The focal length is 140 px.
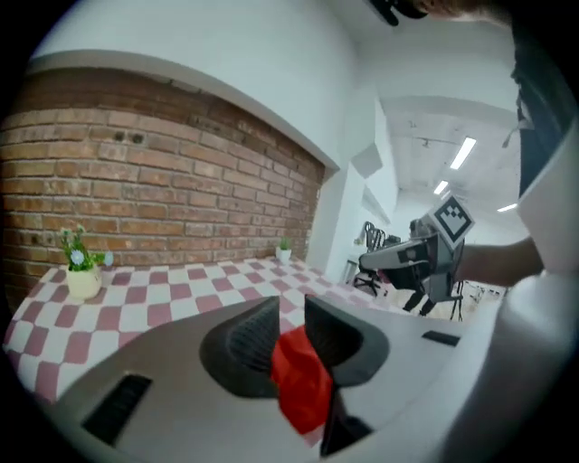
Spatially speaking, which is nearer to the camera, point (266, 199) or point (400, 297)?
point (266, 199)

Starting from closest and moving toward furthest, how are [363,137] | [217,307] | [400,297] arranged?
[217,307] → [363,137] → [400,297]

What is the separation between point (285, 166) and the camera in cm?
73.3

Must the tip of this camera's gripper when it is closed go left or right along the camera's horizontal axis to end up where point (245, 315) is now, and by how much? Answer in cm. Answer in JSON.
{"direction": "left", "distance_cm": 3.5}

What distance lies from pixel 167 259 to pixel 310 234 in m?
0.918

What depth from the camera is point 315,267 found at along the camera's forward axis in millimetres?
1042

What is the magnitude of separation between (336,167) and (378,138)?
1.297 feet

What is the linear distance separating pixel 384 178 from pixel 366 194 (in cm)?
87.6

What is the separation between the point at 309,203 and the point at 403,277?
0.832 meters

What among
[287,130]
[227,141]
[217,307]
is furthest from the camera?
[287,130]

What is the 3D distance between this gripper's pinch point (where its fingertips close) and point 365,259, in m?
0.152

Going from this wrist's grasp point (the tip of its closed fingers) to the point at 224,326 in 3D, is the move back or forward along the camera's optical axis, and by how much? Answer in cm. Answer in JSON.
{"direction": "back", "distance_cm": 5.3}

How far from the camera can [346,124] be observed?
83.8 cm

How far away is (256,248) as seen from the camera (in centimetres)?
73.1

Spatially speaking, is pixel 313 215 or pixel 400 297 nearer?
pixel 313 215

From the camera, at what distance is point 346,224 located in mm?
1050

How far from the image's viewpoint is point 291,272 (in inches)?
26.08

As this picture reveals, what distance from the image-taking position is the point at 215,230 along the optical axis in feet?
1.809

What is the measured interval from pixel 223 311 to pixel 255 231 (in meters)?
0.648

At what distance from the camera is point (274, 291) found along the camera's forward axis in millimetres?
480

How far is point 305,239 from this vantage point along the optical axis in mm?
1035

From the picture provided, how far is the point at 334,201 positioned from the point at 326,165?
0.267 metres

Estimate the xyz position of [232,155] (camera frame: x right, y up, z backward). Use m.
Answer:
(-0.243, 0.321, -0.518)

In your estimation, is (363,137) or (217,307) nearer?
(217,307)

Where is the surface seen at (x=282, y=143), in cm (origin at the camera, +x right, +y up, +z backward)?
(-3.8, 47.8, -67.2)

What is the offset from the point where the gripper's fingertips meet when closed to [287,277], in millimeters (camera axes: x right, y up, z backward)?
(-20, -160, -500)

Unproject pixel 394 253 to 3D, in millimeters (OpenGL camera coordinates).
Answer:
(158, -35, -175)
